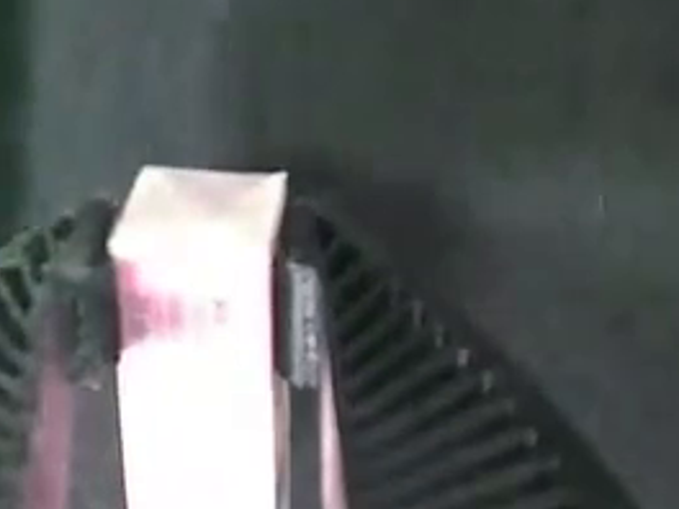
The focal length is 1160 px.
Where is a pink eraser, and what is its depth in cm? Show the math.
Position in the image: (194, 242)
Opposite edges: (121, 432), (286, 430)
Apparent span = √((286 - 121)² + (432 - 430)²) = 165 px
Real span ≈ 1.9 cm
Depth = focal length × real span / apparent span = 1160 × 1.9 / 165 = 13.4 cm
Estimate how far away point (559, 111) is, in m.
0.14
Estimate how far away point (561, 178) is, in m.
0.14
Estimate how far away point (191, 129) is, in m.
0.14
